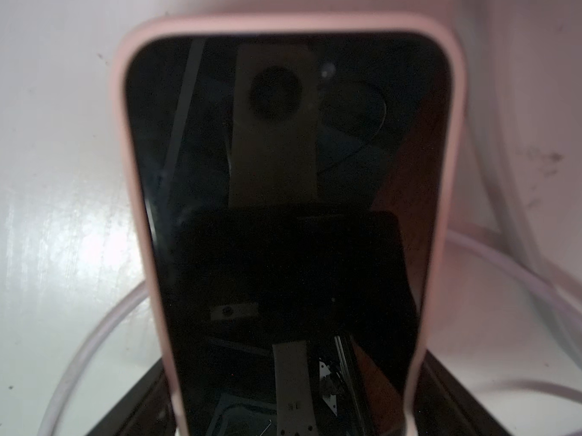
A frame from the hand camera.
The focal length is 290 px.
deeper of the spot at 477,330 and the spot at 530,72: The spot at 477,330
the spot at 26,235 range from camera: 3.3 inches
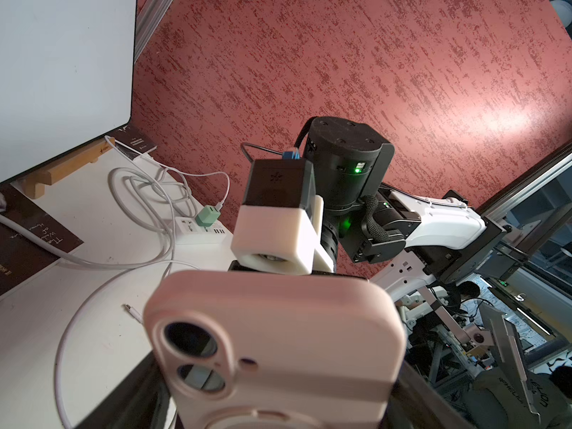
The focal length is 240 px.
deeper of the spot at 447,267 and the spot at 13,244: The spot at 447,267
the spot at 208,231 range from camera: 22.5 inches
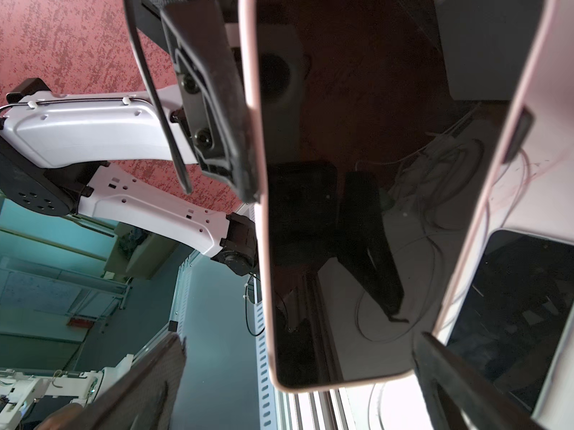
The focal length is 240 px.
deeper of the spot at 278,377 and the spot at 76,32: The spot at 76,32
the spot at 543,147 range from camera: 10.0 inches
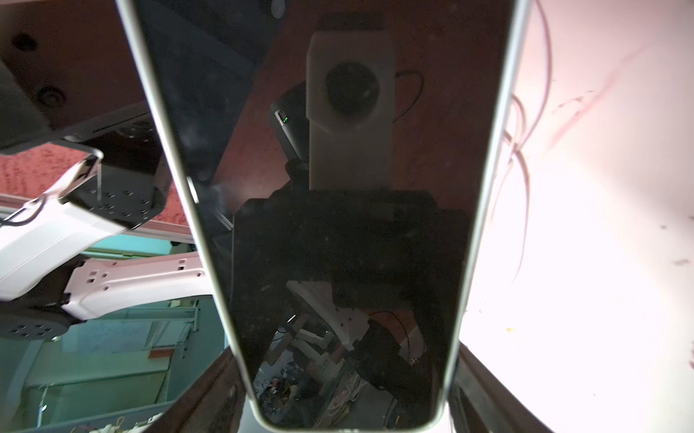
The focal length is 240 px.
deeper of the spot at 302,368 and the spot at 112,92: The spot at 112,92
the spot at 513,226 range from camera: 8.7 inches
